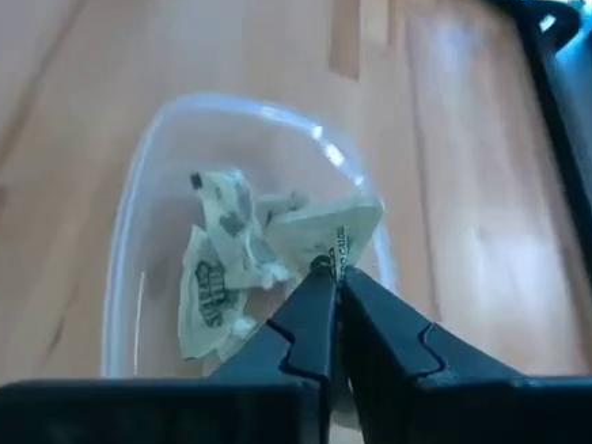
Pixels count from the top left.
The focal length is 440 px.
What's the camera depth reading for the spot at pixel (173, 204)? -> 195 millimeters
Any idea how far the spot at pixel (35, 368) is from the spot at pixel (173, 204)? -> 80 millimeters
For this image, determine the depth of the spot at pixel (35, 368). -> 148 millimeters
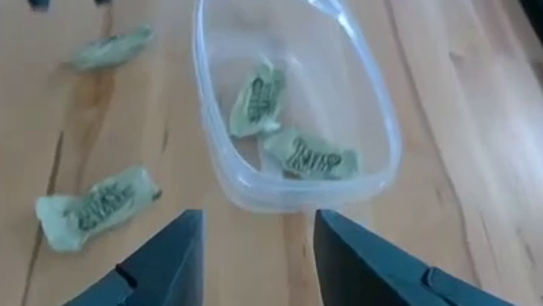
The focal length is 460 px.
What's the camera depth reading for the spot at pixel (73, 78)? -> 257 millimeters
Any idea how far the spot at pixel (139, 41) is from the spot at pixel (282, 85)? -> 94 millimeters
For this image, determine the depth of the spot at pixel (282, 85). -> 279 millimeters
